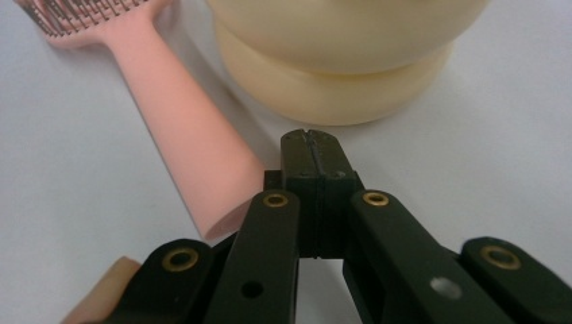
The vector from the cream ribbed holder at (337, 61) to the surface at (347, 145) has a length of 2 in.
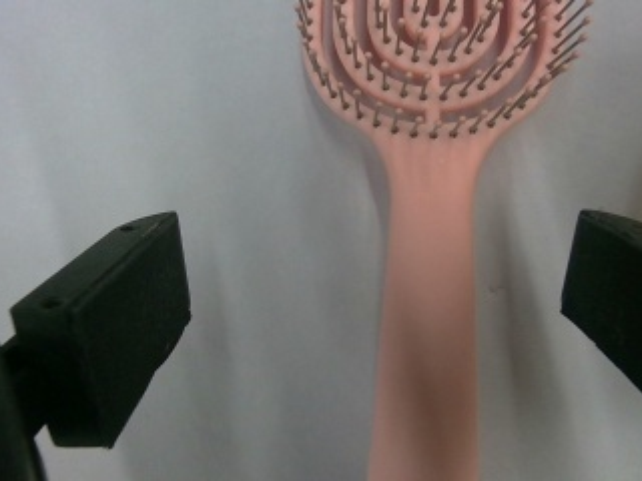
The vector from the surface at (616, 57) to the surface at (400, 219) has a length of 3 in.
